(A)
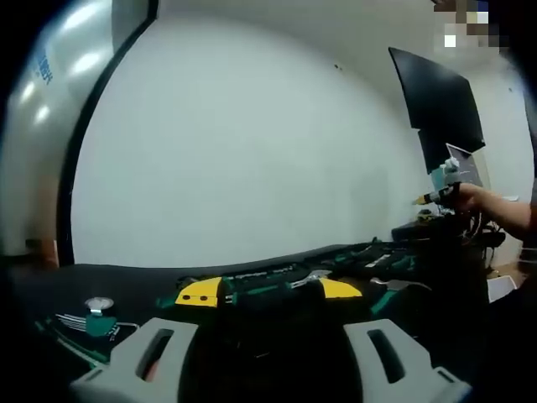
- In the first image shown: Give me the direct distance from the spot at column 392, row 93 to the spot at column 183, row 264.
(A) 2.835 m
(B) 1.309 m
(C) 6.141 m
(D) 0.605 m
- A
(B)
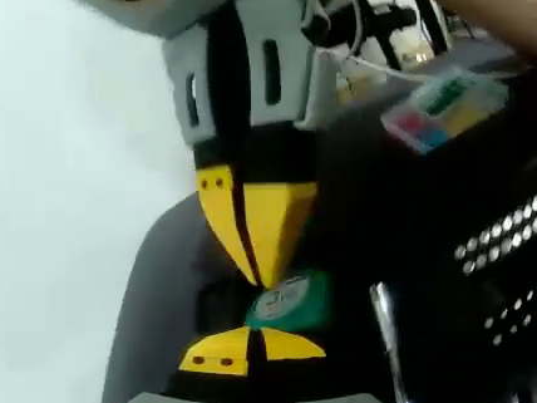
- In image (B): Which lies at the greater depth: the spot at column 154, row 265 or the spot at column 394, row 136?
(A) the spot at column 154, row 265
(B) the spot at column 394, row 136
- A
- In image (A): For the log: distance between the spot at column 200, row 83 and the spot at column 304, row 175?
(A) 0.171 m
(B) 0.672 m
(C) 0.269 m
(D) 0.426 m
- B
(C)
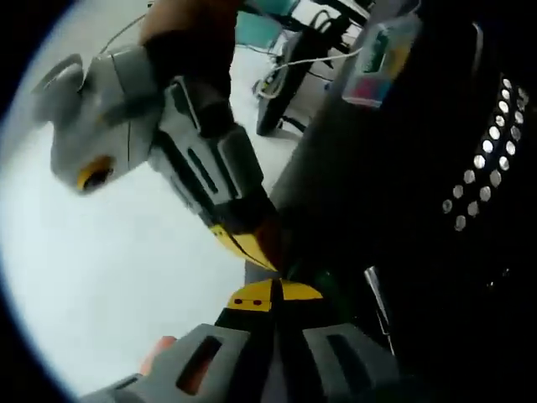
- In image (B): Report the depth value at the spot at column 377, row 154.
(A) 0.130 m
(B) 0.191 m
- B
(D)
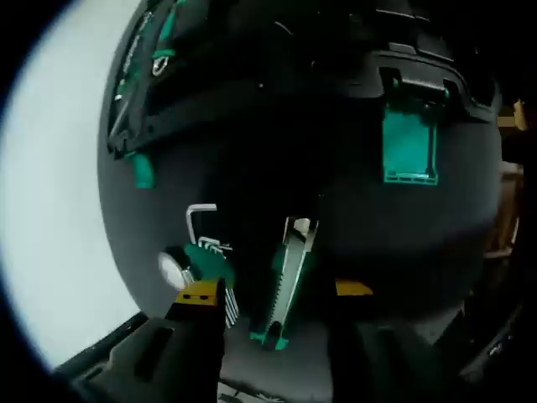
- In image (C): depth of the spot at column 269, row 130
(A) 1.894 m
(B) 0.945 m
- B
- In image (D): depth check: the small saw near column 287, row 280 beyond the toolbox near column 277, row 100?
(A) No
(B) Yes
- B
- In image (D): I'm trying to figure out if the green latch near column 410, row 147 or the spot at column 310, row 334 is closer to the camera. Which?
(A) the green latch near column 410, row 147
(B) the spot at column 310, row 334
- A
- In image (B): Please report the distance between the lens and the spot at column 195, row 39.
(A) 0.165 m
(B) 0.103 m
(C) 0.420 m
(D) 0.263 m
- B
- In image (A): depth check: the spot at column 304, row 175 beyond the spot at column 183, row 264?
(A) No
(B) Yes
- B
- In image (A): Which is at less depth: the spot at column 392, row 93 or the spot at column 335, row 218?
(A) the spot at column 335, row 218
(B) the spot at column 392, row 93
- A
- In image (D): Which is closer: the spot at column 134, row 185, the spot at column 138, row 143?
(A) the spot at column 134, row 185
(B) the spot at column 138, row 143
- B
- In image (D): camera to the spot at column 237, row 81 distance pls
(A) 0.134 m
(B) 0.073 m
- B
